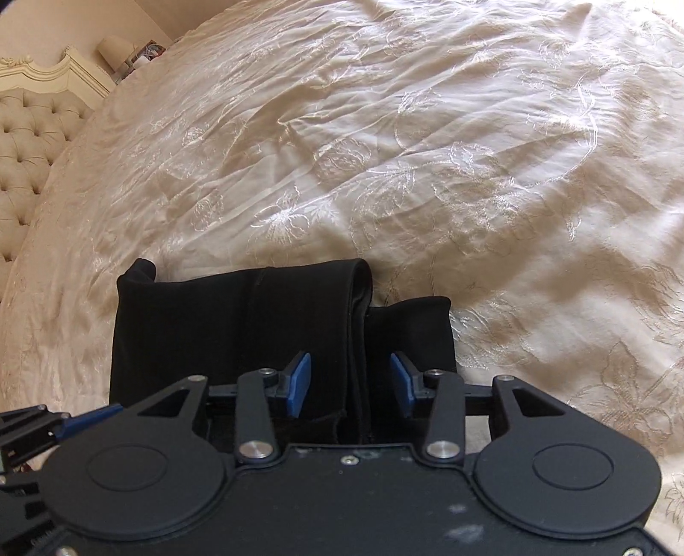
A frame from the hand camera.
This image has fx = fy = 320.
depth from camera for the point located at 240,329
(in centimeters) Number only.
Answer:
18.3
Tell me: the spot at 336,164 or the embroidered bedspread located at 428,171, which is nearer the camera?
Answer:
embroidered bedspread located at 428,171
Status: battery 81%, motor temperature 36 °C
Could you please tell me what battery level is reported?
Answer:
81%
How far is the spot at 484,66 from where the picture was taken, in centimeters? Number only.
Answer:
22.8
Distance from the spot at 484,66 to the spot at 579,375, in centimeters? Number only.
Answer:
27.1
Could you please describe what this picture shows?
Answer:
A black gripper with blue-tipped fingers is over a folded black cloth item lying on a shiny cream bedspread with a floral pattern, with a tufted headboard at the upper left.
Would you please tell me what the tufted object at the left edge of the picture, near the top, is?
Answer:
A headboard
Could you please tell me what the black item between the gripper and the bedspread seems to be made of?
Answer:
Fabric
